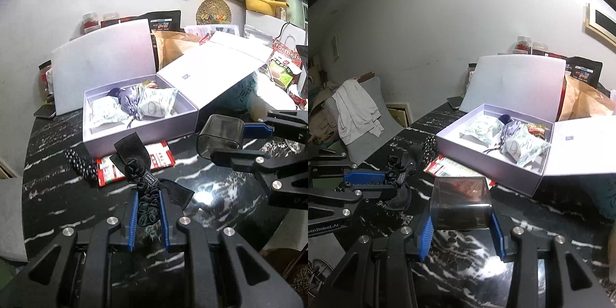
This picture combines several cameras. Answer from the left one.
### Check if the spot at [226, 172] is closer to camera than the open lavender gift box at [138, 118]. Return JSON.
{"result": true}

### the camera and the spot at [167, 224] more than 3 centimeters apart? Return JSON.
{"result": true}

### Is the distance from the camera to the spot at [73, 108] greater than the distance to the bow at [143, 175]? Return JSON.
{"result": true}

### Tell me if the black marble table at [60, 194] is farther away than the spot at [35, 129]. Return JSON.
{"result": false}

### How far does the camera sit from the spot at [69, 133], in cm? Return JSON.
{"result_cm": 33.2}

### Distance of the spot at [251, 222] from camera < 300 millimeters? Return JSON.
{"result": true}

